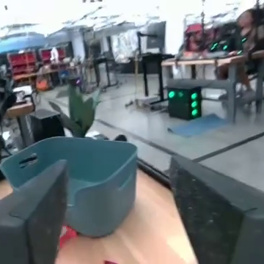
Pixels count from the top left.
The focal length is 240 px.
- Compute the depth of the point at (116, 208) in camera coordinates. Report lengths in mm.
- approximately 421 millimeters
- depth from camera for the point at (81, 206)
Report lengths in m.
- approximately 0.384 meters
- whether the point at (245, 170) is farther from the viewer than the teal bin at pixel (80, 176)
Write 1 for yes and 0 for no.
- 1
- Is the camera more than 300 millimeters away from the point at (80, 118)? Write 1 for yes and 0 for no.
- 1
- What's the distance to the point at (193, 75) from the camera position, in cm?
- approximately 395.5 centimeters
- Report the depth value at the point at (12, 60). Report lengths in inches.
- approximately 156.0 inches
